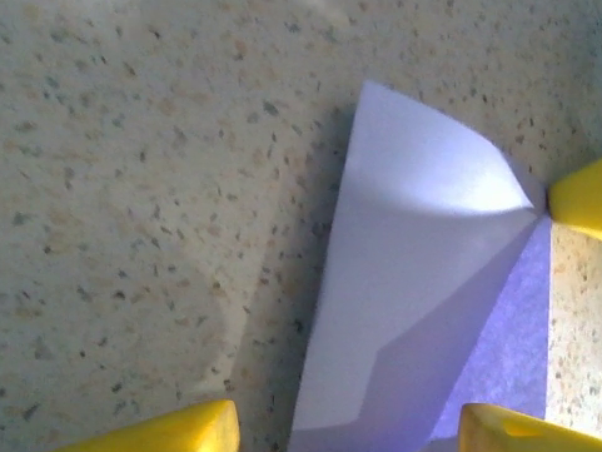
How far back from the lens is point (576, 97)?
Roughly 0.19 m.

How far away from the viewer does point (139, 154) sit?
I'd say 0.12 m.

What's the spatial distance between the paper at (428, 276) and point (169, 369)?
Around 0.08 m, point to point.

